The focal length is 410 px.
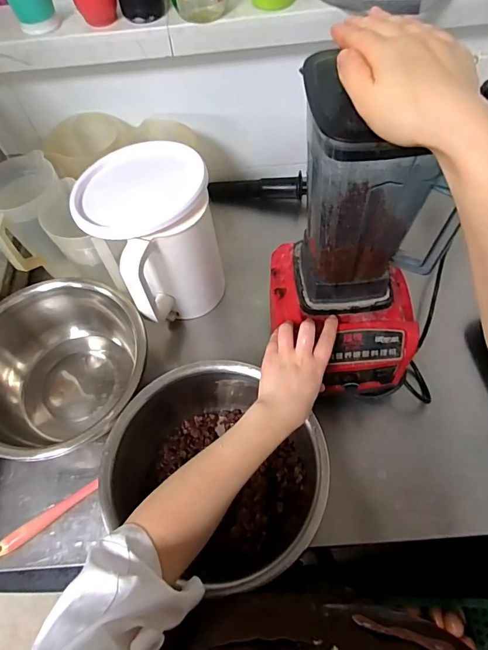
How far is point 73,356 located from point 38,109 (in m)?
0.503

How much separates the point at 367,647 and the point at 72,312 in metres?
0.600

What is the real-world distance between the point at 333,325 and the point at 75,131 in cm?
65.1

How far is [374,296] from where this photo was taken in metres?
0.556

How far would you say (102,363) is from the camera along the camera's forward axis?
74.2cm

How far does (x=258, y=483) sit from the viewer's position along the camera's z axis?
1.893 ft

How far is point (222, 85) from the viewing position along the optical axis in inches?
31.78

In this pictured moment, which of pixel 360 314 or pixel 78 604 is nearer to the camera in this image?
pixel 78 604

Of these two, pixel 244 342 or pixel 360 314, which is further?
pixel 244 342

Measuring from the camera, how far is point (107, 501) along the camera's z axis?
0.517 m

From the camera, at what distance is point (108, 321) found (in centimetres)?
70.1

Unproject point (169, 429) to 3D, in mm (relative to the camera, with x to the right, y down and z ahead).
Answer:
(-123, 173, 670)

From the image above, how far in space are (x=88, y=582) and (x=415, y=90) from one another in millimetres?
441

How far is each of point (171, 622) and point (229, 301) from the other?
63.6cm

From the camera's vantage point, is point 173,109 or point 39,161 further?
point 173,109

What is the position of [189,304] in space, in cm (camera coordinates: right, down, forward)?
(-10.0, -3.8, 74.1)

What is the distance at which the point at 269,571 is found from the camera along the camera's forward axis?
0.460 meters

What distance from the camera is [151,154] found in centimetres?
63.9

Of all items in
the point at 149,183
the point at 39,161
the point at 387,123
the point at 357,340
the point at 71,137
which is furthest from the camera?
the point at 71,137

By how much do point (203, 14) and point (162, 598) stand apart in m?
0.763

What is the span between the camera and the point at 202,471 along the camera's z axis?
0.415 meters

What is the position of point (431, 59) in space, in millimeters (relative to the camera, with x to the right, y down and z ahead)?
(132, -187, 286)

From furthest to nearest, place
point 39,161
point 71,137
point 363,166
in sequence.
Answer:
point 71,137, point 39,161, point 363,166
